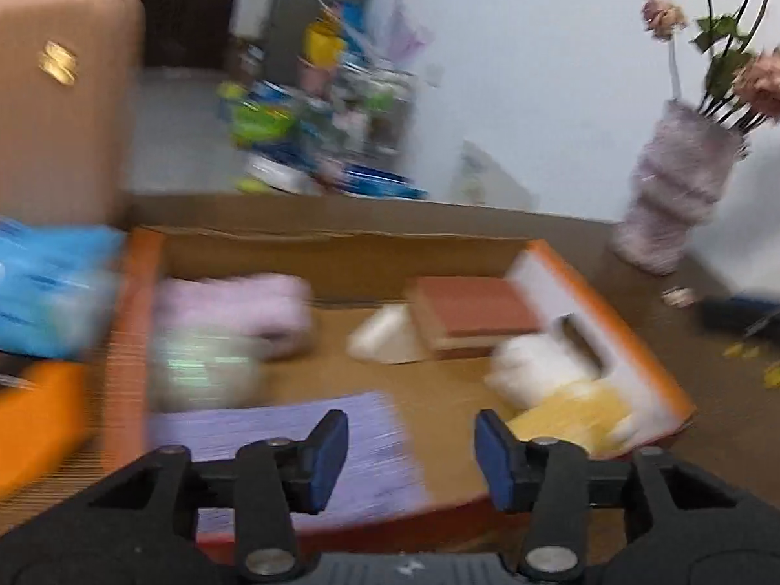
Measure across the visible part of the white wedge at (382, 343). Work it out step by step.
Physical size ≈ 4.0 cm
Opposite edges: (372, 314), (390, 364)
Apparent size = √((390 - 372)² + (364 - 314)²) = 53 px
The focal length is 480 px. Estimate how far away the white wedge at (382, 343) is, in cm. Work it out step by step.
Distance from the camera = focal length × physical size / apparent size = 480 × 4.0 / 53 = 36.2 cm
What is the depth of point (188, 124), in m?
2.693
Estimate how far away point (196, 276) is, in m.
0.326
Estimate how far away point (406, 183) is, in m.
1.927
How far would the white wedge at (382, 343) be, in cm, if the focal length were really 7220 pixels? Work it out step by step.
Distance from the camera = focal length × physical size / apparent size = 7220 × 4.0 / 53 = 544.9 cm
